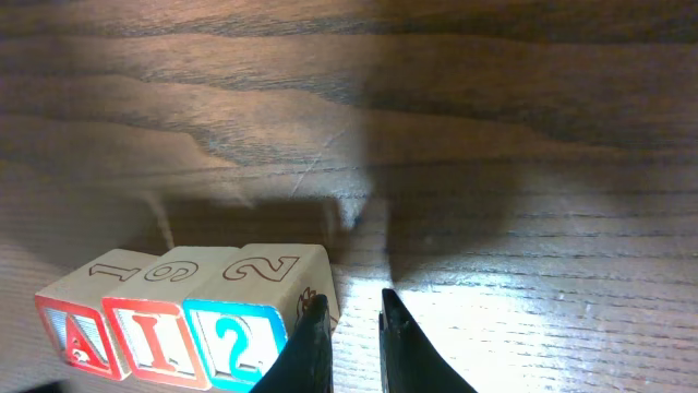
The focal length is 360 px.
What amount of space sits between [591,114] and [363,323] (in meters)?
0.083

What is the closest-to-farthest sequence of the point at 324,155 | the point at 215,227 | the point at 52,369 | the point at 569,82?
the point at 569,82 → the point at 324,155 → the point at 215,227 → the point at 52,369

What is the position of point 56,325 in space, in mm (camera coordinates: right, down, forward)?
(-93, 42, 112)

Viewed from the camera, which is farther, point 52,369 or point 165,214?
point 52,369

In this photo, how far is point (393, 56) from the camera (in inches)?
3.23

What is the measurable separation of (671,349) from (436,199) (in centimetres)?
6.7

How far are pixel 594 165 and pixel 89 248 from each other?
0.172 m

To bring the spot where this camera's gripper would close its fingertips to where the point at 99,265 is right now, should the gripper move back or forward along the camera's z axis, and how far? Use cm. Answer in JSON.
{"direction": "forward", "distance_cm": 3.0}

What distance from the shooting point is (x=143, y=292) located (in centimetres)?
9.8

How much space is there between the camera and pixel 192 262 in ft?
0.364

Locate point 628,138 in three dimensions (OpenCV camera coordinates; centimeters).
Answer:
(5.9, -1.2, 7.3)

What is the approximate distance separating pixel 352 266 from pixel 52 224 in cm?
12.8

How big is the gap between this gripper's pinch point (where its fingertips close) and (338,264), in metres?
0.018

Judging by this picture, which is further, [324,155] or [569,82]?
[324,155]

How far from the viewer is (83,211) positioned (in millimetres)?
135

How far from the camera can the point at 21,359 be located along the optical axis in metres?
0.194

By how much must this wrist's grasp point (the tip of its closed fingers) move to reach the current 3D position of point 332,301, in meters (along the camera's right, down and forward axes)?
(-0.004, -0.002, 0.013)

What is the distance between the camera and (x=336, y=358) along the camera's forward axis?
0.397 ft

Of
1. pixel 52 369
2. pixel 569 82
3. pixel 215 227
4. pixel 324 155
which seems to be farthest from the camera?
pixel 52 369

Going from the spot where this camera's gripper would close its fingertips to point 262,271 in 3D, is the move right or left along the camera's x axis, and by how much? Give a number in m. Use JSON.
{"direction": "left", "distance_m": 0.023}

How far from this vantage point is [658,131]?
0.072 meters

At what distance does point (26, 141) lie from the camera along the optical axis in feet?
0.429

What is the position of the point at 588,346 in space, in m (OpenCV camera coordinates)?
(0.064, 0.040, 0.092)

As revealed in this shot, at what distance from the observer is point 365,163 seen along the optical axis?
0.093m

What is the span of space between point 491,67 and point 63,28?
124 mm

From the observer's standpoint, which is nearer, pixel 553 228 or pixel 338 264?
pixel 553 228

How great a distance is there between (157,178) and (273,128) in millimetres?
49
